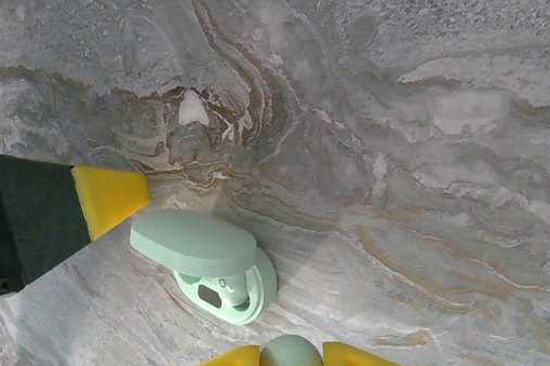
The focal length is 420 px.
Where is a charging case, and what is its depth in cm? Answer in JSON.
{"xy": [208, 252], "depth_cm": 16.1}
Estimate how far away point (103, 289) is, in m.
0.29
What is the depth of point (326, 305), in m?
0.19
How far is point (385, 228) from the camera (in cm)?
16.9
